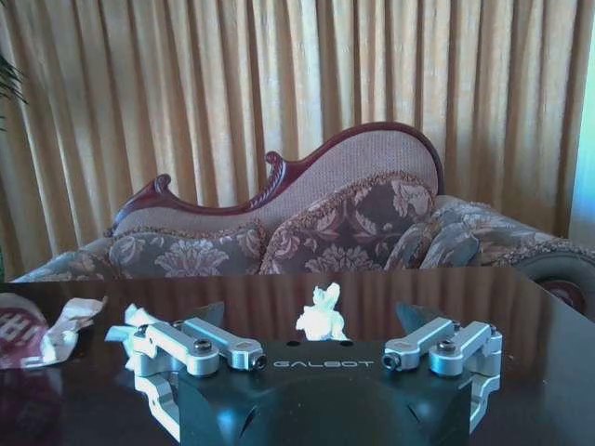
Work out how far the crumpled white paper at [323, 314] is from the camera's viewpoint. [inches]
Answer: approximately 16.8 in
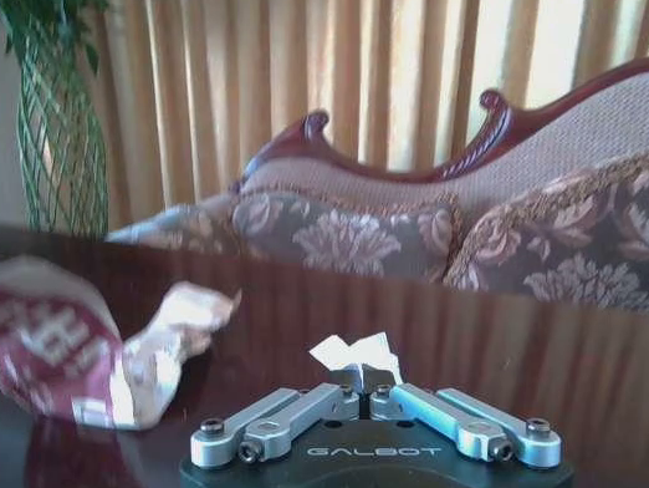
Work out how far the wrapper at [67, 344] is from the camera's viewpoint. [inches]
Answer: approximately 9.4 in
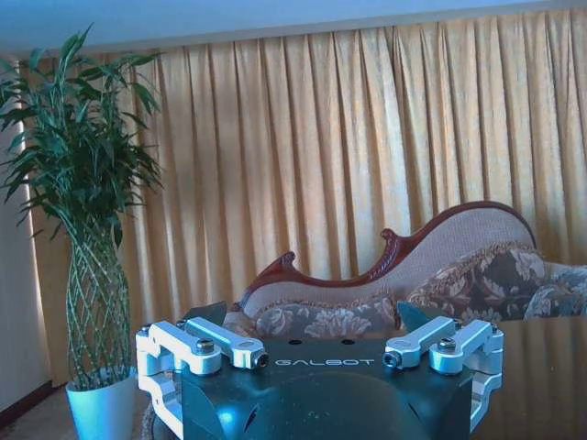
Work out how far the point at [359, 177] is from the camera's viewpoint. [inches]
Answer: approximately 99.4 in
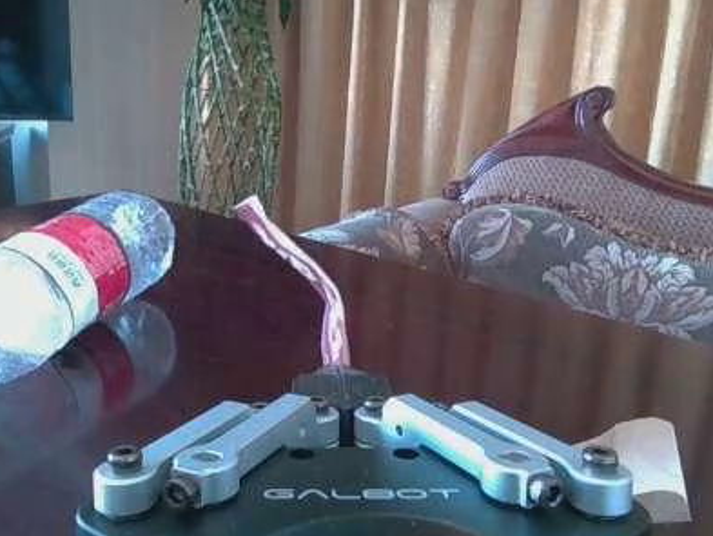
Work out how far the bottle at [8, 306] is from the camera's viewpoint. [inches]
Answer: approximately 12.6 in
